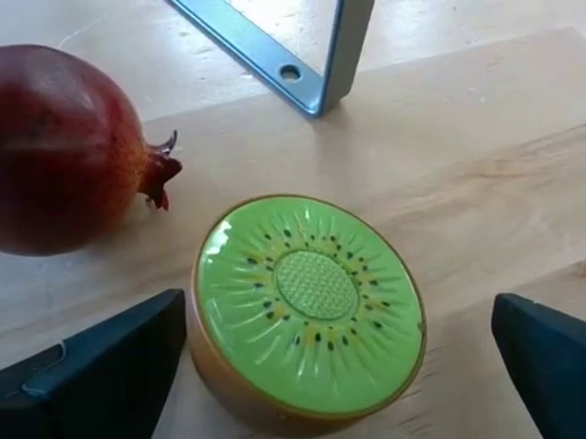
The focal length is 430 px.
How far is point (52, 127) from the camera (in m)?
0.085
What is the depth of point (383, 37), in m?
0.162
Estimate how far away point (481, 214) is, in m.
0.132
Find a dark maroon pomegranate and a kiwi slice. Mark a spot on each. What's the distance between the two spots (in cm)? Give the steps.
Dark maroon pomegranate: pixel (33, 158), depth ≈ 8.4 cm
Kiwi slice: pixel (311, 315), depth ≈ 7.9 cm
Offset in the image plane ≈ 6.3 cm
Depth offset = 8.4 - 7.9 = 0.5 cm
Straight-line distance = √(offset in the image plane² + depth offset²) = √(6.3² + 0.5²) = 6.3 cm
